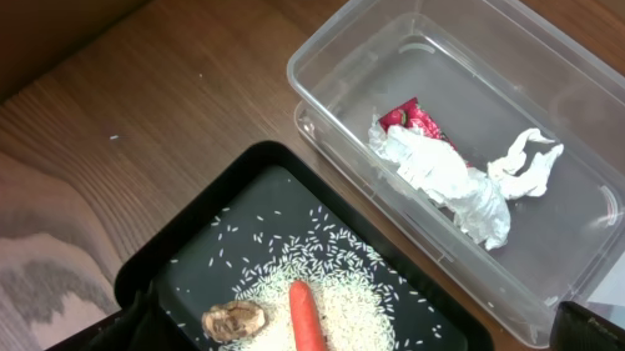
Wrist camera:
For alignment with the black tray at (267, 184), would you move the gripper left or right?
Answer: left
How far is it, along the gripper's heading, from the fingertips to the black tray (mm)?
Answer: 278 mm
If the end effector travels 80 mm straight along where it's pointed, does it stop short of the carrot? Answer yes or no.
Answer: yes
Sideways adjustment for the carrot (mm)?
Answer: 45 mm left
